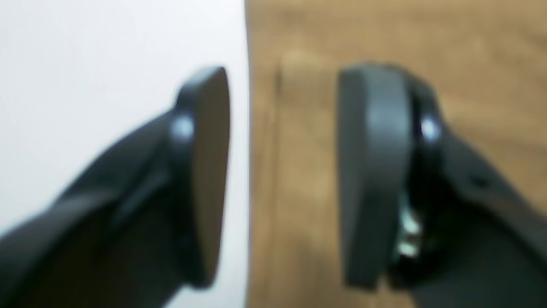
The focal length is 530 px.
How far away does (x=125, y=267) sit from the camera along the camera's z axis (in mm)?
85

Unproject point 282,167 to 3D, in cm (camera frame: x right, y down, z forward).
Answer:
(0.4, 0.5, 20.2)

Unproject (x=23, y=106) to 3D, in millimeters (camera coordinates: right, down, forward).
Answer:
(-100, -19, 217)

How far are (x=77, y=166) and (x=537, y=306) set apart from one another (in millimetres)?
186

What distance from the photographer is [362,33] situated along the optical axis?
195mm

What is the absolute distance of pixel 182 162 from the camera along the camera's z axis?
0.091m

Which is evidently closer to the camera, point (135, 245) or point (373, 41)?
point (135, 245)

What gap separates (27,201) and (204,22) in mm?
102

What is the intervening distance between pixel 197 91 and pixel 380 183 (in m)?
0.037

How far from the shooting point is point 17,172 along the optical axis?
0.719 feet

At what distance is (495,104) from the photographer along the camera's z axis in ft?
0.618

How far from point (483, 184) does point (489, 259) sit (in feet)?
0.049

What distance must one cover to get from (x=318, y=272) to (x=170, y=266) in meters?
0.110

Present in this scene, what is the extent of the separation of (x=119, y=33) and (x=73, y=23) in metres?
0.019

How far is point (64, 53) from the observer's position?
213 mm

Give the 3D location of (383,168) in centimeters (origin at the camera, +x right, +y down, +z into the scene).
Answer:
(1.8, 0.2, 8.8)

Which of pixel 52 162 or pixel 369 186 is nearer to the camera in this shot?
pixel 369 186

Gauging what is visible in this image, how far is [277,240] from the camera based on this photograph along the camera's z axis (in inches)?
8.04

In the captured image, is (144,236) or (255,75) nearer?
(144,236)

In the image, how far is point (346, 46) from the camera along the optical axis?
0.196 m

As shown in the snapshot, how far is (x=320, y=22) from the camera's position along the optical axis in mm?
197
